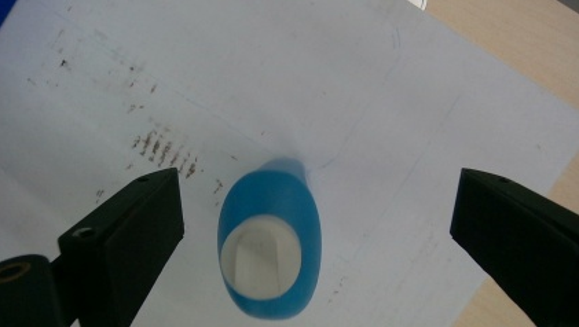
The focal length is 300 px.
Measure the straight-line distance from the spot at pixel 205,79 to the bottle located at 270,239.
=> 236mm.
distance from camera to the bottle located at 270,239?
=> 122mm.
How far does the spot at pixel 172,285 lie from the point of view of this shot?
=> 318mm.
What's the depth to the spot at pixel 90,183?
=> 319mm.
